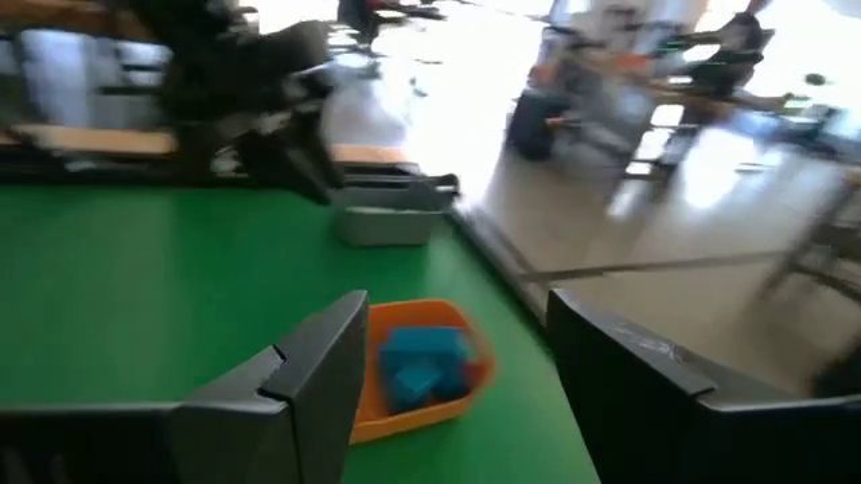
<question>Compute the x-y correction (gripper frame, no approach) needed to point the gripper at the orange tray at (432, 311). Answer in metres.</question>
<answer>left by 0.007, down by 0.158</answer>
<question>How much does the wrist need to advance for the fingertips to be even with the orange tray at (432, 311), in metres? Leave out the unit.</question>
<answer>0.276</answer>
